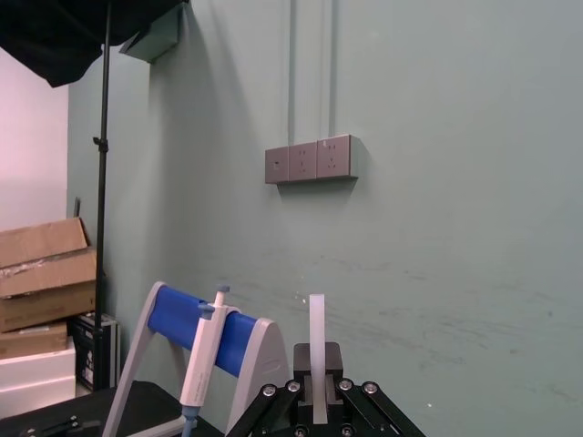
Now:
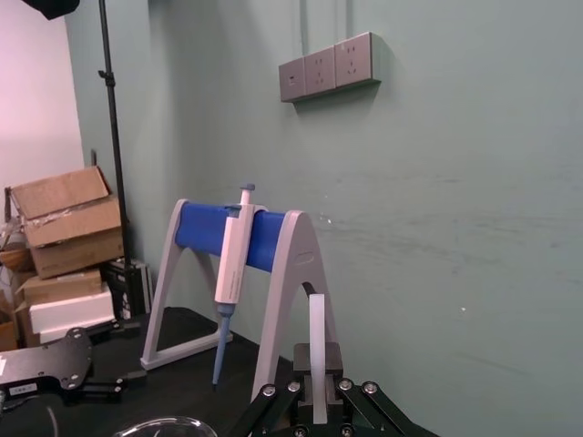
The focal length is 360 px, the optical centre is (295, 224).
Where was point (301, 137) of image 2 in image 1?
[282, 217]
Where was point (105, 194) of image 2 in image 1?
[83, 246]
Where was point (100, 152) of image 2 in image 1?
[84, 202]
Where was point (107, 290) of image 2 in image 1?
[71, 347]
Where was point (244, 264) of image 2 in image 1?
[212, 365]
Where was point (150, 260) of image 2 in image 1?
[122, 317]
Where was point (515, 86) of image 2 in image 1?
[475, 200]
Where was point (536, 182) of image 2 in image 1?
[496, 289]
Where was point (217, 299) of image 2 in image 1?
[182, 400]
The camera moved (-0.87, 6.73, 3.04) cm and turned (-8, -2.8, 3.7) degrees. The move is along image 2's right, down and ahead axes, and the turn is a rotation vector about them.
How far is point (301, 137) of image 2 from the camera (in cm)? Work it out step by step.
In image 1: (282, 217)
Lens distortion: small
Without the rotation = (282, 217) rotated by (8, 2.8, -3.7) degrees = (297, 167)
Parallax in y = 167 - 137 = 30 px
Pixels from centre = 167 - 224 = -57 px
Depth = (focal length * move down - pixels from centre * move ahead) / parallax = (360 * 6.73 - (-57) * 3.04) / 30 = (2422.8 - (-173.28)) / 30 = 2596.08 / 30 = 86.5 cm
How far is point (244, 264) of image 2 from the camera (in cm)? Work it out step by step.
In image 1: (212, 365)
Lens distortion: small
Without the rotation = (212, 365) rotated by (8, 2.8, -3.7) degrees = (241, 313)
Parallax in y = 313 - 264 = 49 px
Pixels from centre = 313 - 224 = 89 px
Depth = (focal length * move down - pixels from centre * move ahead) / parallax = (360 * 6.73 - 89 * 3.04) / 49 = (2422.8 - 270.56) / 49 = 2152.24 / 49 = 43.9 cm
